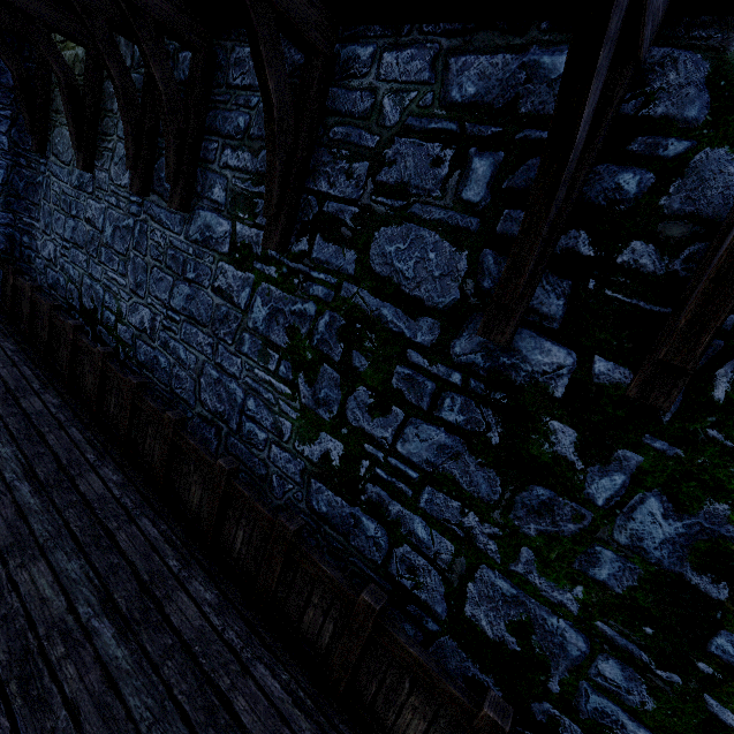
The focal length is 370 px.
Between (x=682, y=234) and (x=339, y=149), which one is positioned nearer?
(x=682, y=234)

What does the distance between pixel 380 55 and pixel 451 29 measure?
1.86 feet

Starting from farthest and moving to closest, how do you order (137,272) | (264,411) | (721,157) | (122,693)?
(137,272)
(264,411)
(122,693)
(721,157)

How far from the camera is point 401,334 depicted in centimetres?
289

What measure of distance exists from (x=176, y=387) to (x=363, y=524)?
9.98ft

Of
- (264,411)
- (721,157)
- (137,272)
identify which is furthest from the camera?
(137,272)

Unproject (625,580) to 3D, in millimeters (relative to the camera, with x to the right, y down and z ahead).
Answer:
(1529, 1260, 2181)

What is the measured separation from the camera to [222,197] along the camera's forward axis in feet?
13.0

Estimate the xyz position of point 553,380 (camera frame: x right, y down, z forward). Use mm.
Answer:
(1176, 86, 2318)

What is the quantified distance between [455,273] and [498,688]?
9.81 feet

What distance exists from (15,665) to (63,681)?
0.36m

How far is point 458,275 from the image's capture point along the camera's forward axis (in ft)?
8.56

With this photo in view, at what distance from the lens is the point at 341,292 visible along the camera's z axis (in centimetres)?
318

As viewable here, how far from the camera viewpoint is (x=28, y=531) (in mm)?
3534

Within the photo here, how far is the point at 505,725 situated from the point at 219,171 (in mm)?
5240

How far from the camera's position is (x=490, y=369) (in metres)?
2.53

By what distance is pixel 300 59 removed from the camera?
10.7 feet

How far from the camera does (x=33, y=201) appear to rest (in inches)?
277

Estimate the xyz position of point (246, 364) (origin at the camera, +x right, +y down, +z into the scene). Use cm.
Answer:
(-129, -3, 394)

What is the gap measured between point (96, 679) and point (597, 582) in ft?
11.6

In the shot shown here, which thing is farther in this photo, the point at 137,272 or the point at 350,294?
the point at 137,272

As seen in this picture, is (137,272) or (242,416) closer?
(242,416)

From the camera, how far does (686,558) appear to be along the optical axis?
2018 millimetres
